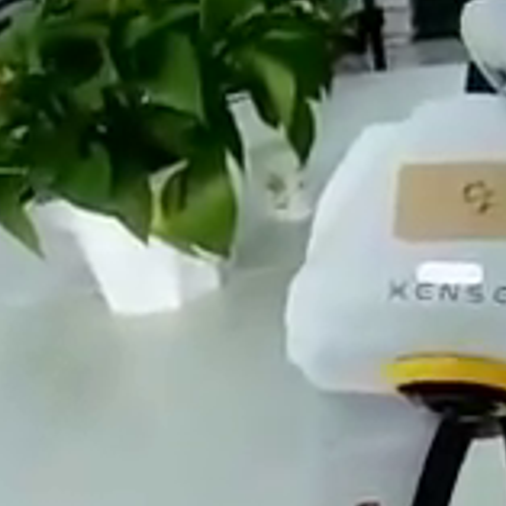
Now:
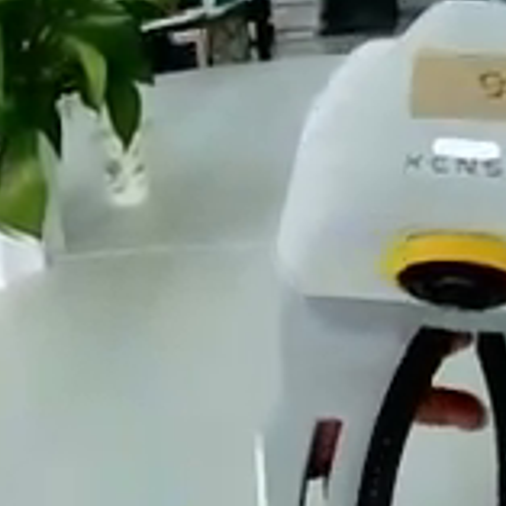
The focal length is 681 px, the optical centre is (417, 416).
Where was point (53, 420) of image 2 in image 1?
[272, 446]
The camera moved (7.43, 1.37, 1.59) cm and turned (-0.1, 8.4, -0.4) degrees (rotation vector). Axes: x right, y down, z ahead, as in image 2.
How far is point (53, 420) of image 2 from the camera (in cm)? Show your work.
Same point in image 1: (272, 446)
Lens distortion: too large to triangulate
Depth ≈ 36.8 cm
